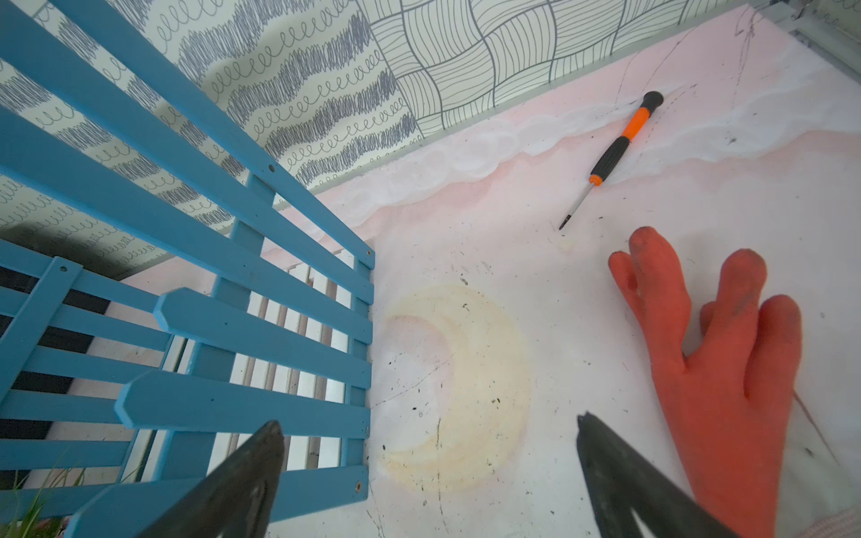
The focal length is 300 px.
To bring the tool in line with the rack at (x=261, y=331), nudge it left.
Measured along the approach axis, the fingertips are short of the rack at (x=261, y=331) by 8.2 centimeters.
